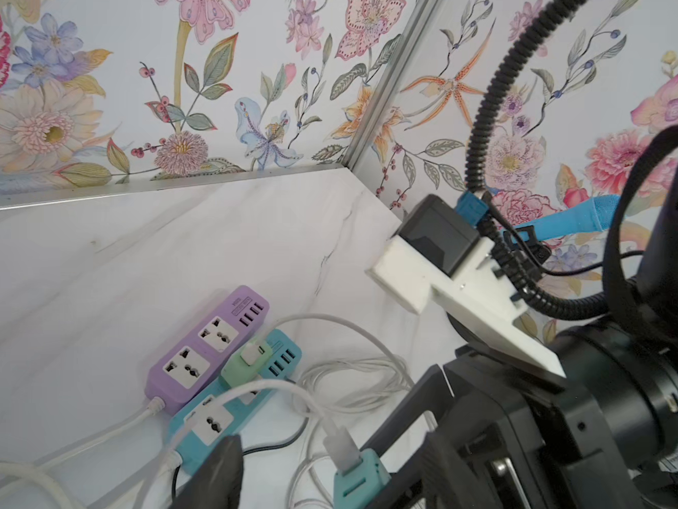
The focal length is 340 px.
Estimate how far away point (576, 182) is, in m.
0.642
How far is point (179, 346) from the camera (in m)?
0.357
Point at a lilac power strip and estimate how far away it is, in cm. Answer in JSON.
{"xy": [190, 364], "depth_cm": 34.9}
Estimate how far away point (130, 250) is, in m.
0.446
